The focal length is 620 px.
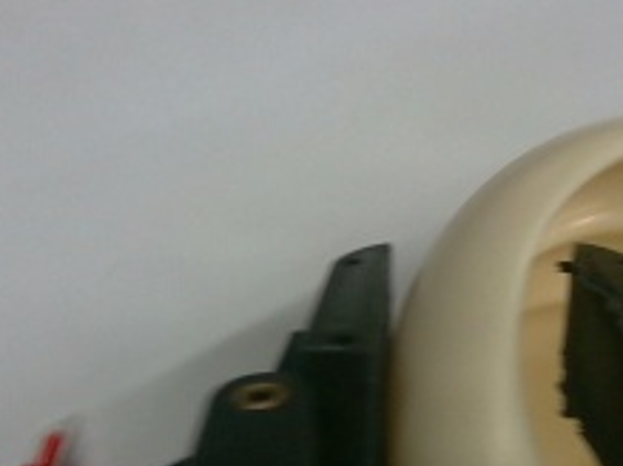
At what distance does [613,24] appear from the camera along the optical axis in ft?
0.795

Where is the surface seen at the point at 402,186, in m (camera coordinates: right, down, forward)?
(0.031, -0.015, 0.204)

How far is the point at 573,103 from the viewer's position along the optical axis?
0.724 feet

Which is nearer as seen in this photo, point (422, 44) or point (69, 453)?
point (69, 453)

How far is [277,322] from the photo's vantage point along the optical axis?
0.593ft

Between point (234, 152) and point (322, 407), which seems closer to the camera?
point (322, 407)

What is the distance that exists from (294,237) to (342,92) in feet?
0.204

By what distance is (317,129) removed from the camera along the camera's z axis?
218 millimetres

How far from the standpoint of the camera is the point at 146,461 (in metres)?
0.163

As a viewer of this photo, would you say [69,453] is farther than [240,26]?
No

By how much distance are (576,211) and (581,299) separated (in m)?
0.014

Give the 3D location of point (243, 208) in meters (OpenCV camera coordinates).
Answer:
(-0.020, -0.007, 0.202)

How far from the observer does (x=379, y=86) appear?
22.7 cm

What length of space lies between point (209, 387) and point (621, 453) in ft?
0.398

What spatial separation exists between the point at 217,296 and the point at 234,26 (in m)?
0.112

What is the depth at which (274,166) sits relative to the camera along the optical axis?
0.210 m

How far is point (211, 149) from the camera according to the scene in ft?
0.705

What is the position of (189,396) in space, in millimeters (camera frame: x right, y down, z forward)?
(-32, 44, 171)

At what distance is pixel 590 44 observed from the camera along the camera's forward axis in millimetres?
236

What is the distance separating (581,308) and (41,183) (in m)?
0.175

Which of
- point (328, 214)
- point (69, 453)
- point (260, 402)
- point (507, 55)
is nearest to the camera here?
point (260, 402)

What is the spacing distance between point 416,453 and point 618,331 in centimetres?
3.1

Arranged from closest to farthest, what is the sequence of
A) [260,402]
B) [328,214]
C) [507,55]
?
[260,402]
[328,214]
[507,55]
